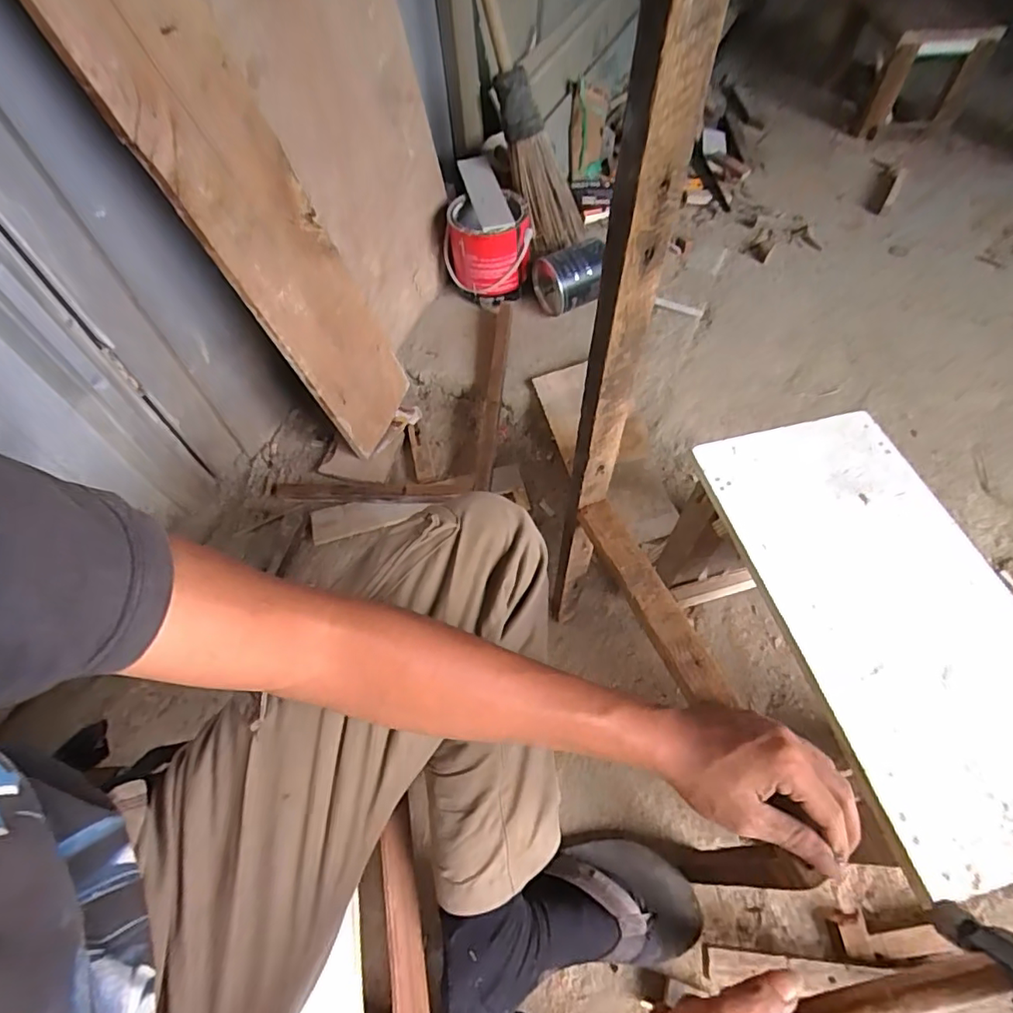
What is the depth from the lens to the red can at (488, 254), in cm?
109.5
